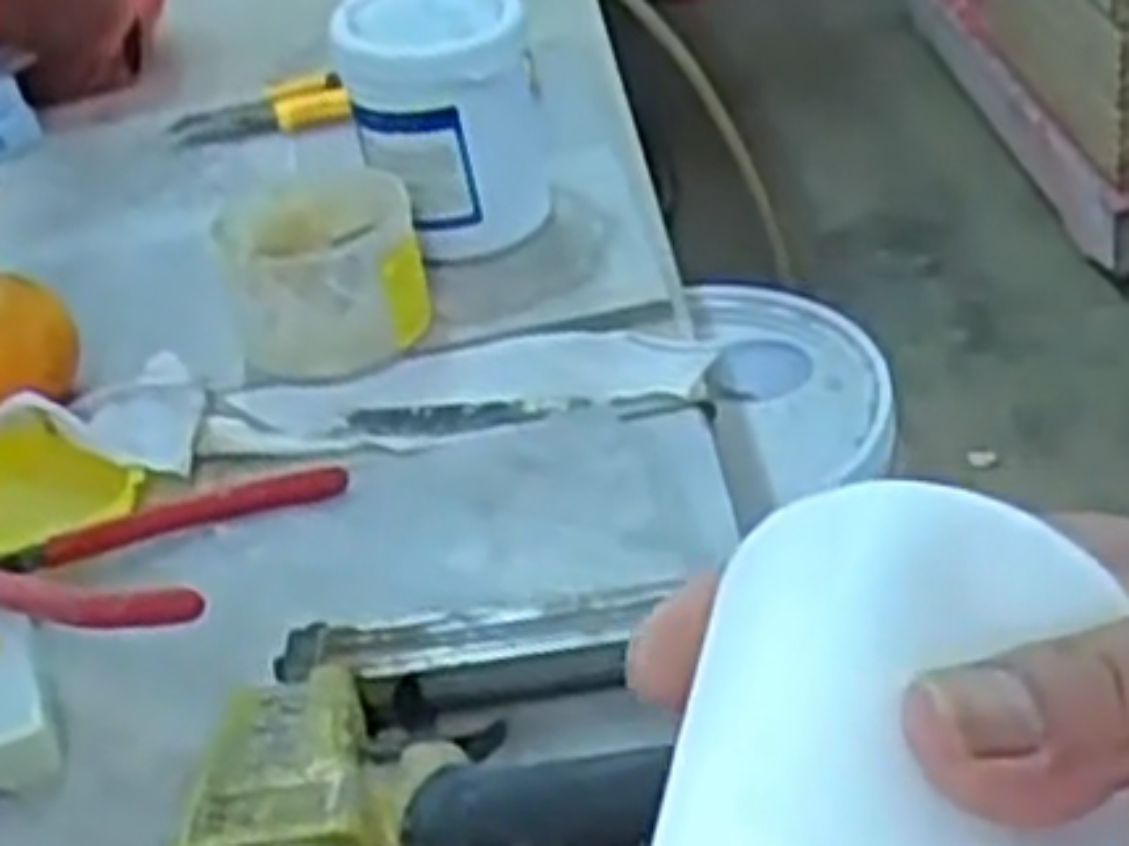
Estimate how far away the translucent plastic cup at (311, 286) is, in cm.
74.8
